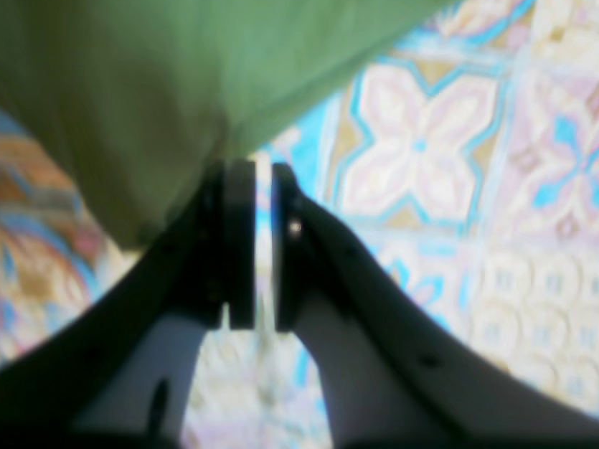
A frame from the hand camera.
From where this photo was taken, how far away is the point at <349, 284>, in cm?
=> 7.4
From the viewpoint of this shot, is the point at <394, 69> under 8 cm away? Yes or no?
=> No.
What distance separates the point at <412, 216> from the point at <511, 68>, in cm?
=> 8.5
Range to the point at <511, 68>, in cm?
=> 19.8
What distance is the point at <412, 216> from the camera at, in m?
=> 0.201
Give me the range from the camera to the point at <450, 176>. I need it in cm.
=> 20.2
